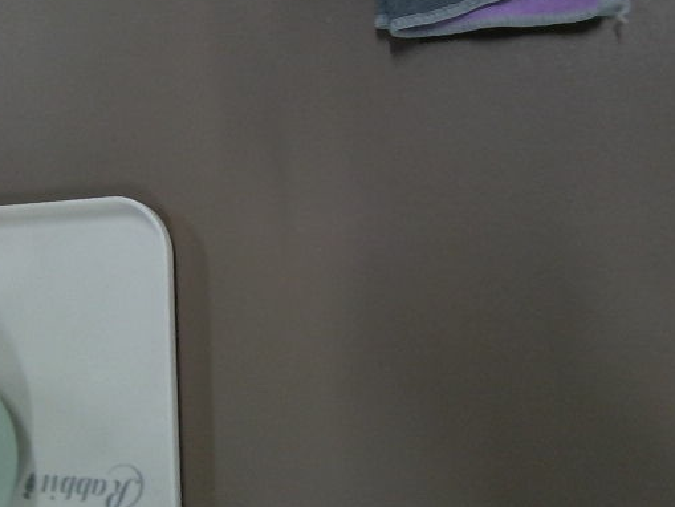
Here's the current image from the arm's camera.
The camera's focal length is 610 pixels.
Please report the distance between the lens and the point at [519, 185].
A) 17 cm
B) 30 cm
B
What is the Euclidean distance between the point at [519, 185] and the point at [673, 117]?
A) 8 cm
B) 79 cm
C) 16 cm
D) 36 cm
A
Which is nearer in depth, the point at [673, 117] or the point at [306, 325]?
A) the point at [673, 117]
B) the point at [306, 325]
A
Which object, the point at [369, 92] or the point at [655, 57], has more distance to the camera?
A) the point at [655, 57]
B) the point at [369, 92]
B
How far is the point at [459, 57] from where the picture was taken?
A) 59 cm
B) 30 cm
B
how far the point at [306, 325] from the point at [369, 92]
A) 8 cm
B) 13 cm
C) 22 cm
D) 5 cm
B
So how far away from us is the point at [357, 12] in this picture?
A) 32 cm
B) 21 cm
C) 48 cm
A
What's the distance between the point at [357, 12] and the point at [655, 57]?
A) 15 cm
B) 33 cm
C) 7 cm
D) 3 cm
A
